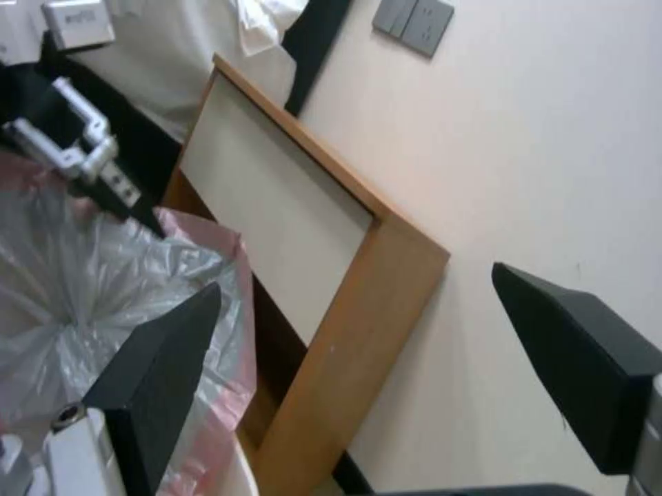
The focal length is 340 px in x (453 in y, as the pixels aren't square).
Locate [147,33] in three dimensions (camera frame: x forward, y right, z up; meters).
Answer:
(0.526, -0.292, 0.256)

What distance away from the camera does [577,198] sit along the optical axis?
55.3cm

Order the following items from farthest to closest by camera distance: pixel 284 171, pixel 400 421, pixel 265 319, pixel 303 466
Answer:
pixel 265 319 → pixel 400 421 → pixel 303 466 → pixel 284 171

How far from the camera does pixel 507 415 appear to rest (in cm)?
57.5

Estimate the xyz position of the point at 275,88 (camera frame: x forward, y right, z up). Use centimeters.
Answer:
(78.1, -13.1, 28.1)

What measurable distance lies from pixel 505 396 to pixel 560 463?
0.341ft

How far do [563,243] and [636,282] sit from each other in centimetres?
10.3

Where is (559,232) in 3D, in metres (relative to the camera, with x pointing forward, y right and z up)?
(0.562, 0.385, 0.021)

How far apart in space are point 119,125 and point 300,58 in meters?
0.428

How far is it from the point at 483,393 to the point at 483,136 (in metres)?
0.360

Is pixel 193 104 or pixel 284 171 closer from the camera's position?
pixel 284 171

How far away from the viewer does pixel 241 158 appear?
1.666 feet

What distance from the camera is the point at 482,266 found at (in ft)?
2.034

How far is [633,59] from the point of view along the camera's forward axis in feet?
1.747

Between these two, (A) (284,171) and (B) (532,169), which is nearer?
(A) (284,171)

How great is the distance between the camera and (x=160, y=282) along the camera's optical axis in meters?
0.332

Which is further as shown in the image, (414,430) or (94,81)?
(414,430)

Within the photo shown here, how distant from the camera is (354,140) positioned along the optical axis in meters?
0.791

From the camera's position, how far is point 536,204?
1.915 ft

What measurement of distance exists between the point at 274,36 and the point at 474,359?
0.627m

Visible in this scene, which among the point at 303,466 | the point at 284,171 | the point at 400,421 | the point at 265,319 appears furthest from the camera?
the point at 265,319

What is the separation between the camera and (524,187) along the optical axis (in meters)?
0.597

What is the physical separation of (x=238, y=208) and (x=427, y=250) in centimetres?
29.8
